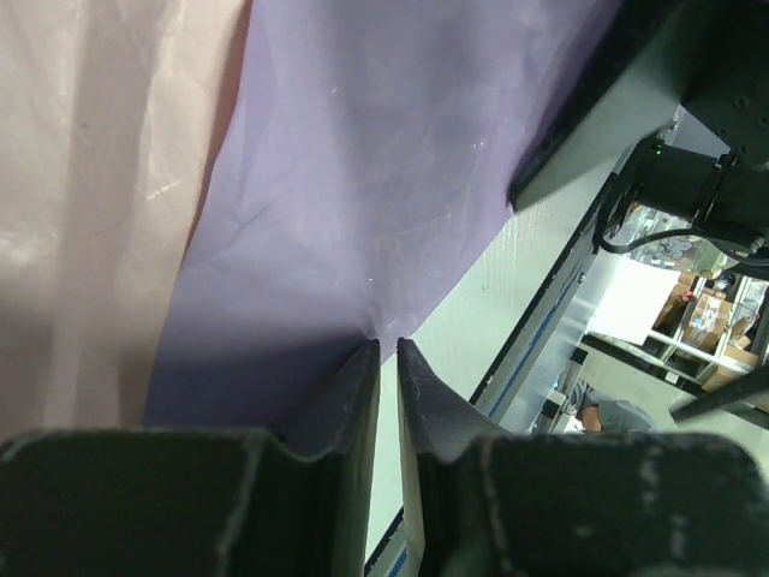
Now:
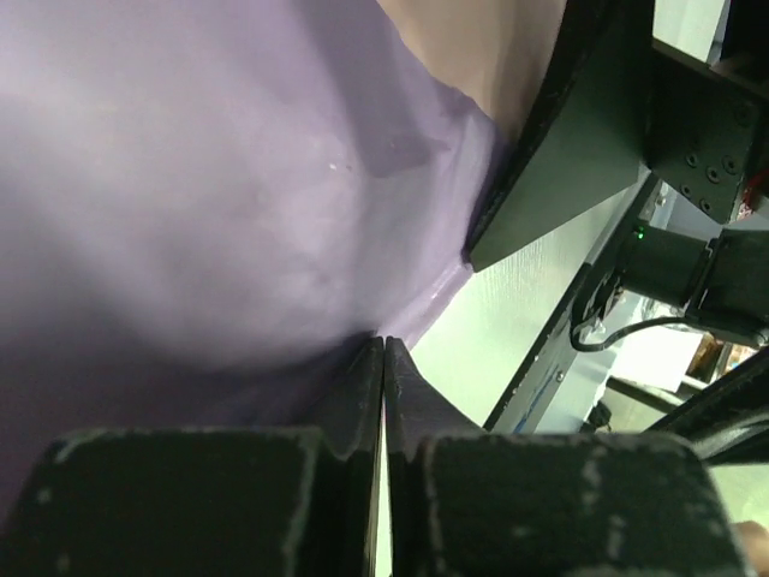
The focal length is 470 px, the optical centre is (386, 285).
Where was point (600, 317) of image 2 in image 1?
[619, 226]
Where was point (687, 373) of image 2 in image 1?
[654, 327]
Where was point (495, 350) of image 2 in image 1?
[553, 226]
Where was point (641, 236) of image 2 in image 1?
[658, 152]
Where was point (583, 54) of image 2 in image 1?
out of view
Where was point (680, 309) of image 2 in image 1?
[689, 221]
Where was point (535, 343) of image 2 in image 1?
[570, 237]
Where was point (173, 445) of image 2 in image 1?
on the gripper
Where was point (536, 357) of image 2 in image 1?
[571, 250]
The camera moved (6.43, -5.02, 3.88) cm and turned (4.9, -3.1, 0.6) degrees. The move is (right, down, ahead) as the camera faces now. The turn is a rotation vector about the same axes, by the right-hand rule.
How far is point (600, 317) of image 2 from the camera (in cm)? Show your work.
In image 1: (619, 226)
Lens distortion: small
Corrected for the turn = (619, 226) rotated by (-4.9, 3.1, -0.6) degrees = (649, 263)
Disparity in y = 263 − 317 = -54 px
Pixels from centre = 263 − 285 = -22 px
Depth = (focal length × move down − pixels from centre × move ahead) ÷ disparity = (470 × (-5.02) − (-22) × 3.88) ÷ (-54) = (-2359.4 − (-85.36)) ÷ (-54) = -2274.04 ÷ (-54) = 42.1 cm
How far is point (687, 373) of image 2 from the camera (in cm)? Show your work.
In image 1: (654, 327)
Lens distortion: small
Corrected for the turn = (654, 327) rotated by (-4.9, 3.1, -0.6) degrees = (693, 367)
Disparity in x = 693 − 687 = 6 px, too small to triangulate
Depth by eye ≈ 397.5 cm
